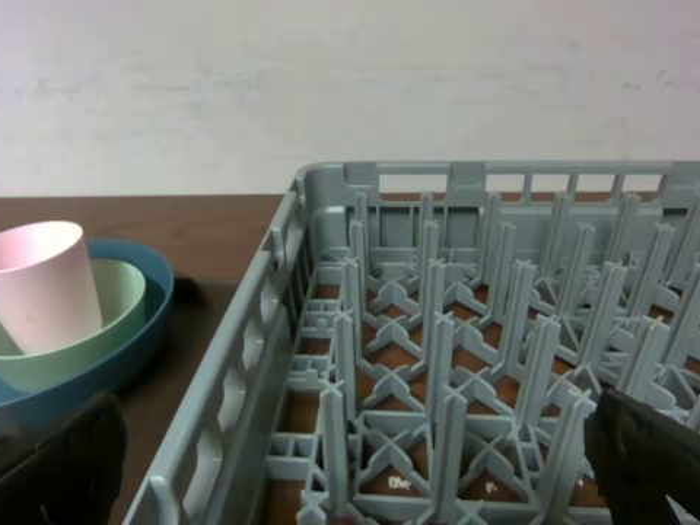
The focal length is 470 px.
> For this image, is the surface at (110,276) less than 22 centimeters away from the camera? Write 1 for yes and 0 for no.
0
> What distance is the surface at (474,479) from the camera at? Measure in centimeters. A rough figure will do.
~25 centimeters
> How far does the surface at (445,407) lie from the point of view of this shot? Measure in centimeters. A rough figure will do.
~20 centimeters
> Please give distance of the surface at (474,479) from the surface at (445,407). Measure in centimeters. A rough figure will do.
~8 centimeters
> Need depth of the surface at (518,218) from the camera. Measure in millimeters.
~405 millimeters
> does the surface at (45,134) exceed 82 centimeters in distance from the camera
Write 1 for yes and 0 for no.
0
